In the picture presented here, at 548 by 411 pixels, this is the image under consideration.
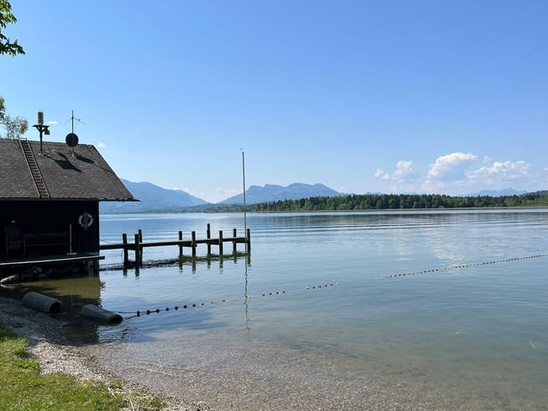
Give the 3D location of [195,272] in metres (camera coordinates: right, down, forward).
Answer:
(-5.48, 4.68, 32.86)

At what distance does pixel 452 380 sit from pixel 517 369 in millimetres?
2055

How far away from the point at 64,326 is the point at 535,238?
5144 cm

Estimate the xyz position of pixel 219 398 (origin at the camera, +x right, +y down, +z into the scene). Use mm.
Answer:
(-1182, 4213, 10288)

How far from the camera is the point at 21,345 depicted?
37.8ft

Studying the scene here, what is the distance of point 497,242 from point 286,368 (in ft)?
141

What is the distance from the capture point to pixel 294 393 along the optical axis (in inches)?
418

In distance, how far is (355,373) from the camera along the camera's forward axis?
473 inches

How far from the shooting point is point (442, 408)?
389 inches

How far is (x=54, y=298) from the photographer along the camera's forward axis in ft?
65.5

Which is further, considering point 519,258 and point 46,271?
point 519,258

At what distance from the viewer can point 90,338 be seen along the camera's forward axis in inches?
601

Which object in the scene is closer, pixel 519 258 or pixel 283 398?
pixel 283 398

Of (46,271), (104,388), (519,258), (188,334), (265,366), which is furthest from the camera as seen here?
(519,258)

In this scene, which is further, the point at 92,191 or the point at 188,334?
the point at 92,191

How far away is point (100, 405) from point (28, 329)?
26.6 ft

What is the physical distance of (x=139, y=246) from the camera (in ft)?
123

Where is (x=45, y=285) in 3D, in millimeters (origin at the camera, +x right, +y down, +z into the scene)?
(-12447, 4354, 25666)

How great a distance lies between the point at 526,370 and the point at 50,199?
2423 cm

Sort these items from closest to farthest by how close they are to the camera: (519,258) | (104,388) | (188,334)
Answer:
(104,388) → (188,334) → (519,258)

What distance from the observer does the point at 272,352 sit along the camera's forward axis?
13.9m

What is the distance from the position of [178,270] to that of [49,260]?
10165 millimetres

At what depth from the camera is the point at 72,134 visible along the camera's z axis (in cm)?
3311
